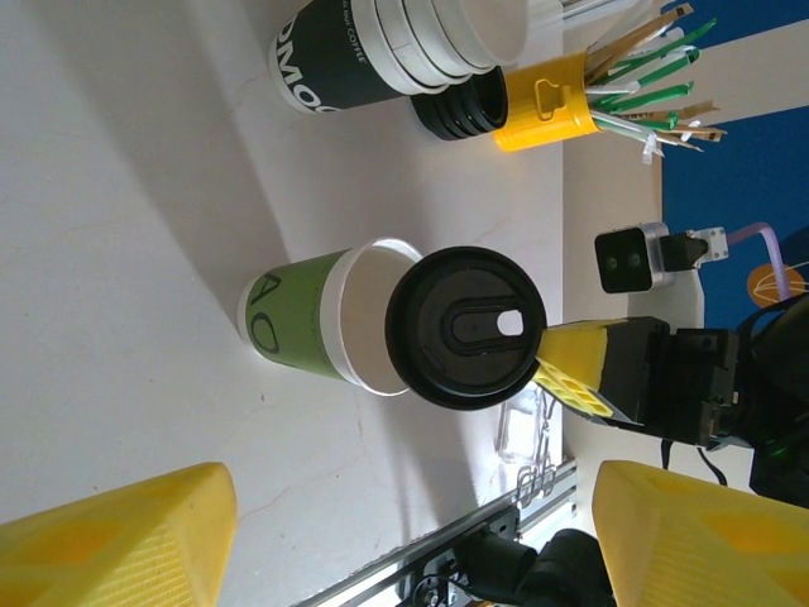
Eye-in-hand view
> Determine whether the gripper lies to the right or left of the lid at (450,353) in image coordinates.
Left.
> From the camera's view, is my hand to the left of the cup at (310,315)?
No.
> do the fingertips undershoot the cup at (310,315) when the gripper goes 39 centimetres forward?
No.
